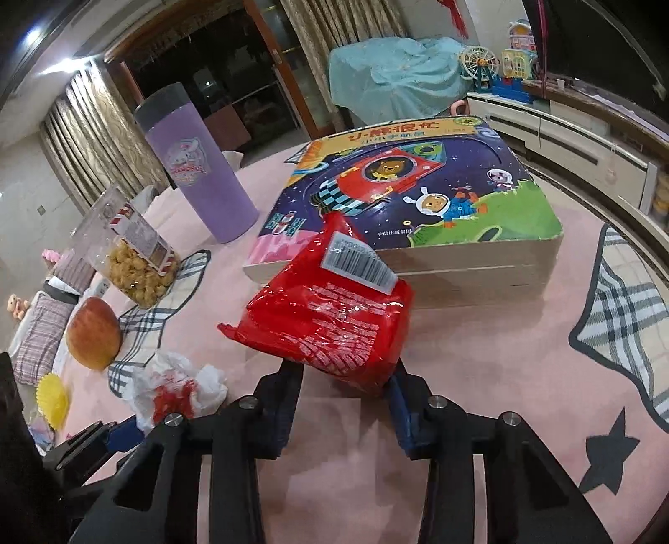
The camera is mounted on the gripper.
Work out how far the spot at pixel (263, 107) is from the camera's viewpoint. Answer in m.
2.734 m
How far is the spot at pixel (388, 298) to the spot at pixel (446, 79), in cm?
167.4 cm
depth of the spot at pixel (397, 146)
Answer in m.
0.177 m
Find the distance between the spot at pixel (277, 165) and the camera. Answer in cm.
39.3 cm
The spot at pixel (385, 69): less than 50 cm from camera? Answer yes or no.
no
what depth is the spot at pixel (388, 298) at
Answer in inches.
3.7 in
